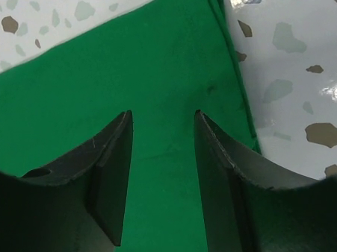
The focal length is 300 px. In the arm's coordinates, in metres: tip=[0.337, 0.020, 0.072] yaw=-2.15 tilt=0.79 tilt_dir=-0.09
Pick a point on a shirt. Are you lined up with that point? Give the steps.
Shirt: pixel (107, 72)
Spot straight below the gripper: (199, 94)
Offset right in the image ≈ -0.075 m
Offset up in the image ≈ 0.011 m
Image right, in the arm's axes = (cos(yaw), sin(yaw)) = (cos(-2.15), sin(-2.15)) = (-0.547, -0.837)
Image up, in the arm's axes = (-sin(yaw), cos(yaw)) = (0.837, -0.547)
Move = offset right × image right + offset up × image up = -0.075 × (-0.547, -0.837) + 0.011 × (0.837, -0.547) = (0.050, 0.057) m
New position = tip + move = (0.337, 0.020) + (0.050, 0.057) = (0.387, 0.077) m
Length of the move = √(0.050² + 0.057²) = 0.076 m
Lined up (within 0.02 m)? 0.076 ≥ 0.02, so no
